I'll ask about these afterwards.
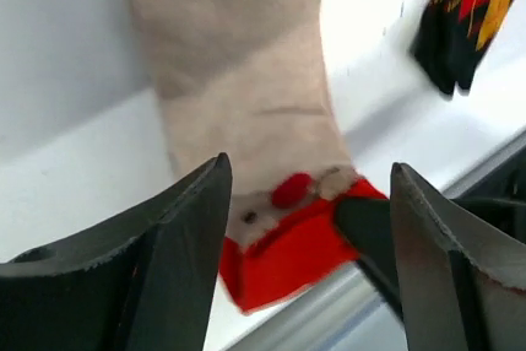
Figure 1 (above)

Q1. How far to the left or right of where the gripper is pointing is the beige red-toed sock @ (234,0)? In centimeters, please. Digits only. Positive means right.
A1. -3.1

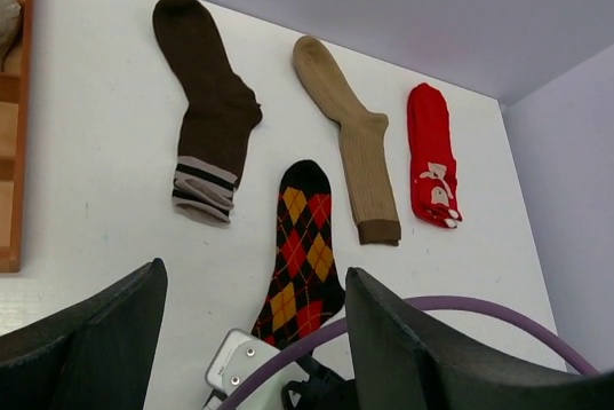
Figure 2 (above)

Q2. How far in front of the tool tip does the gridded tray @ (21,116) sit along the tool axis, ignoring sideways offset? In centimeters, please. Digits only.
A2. 24.6

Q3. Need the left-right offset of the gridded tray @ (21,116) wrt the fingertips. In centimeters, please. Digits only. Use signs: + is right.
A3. -22.6

